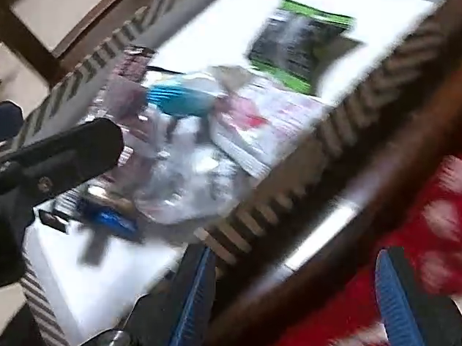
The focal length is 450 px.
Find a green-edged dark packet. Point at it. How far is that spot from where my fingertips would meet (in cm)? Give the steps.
Where the fingertips would meet: at (297, 275), depth ~ 12.9 cm
Green-edged dark packet: at (288, 50), depth ~ 27.7 cm
Ahead = object depth - fingertip depth = 27.7 - 12.9 = 14.8 cm
Right of the fingertips ~ -0.4 cm
Down from the fingertips ~ -9.9 cm
Total distance = sqrt(ahead**2 + right**2 + down**2) = sqrt(14.8**2 + (-0.4)**2 + (-9.9)**2) = 17.8 cm
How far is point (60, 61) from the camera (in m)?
0.45
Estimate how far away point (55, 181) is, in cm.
11.7
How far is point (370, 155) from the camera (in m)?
0.25
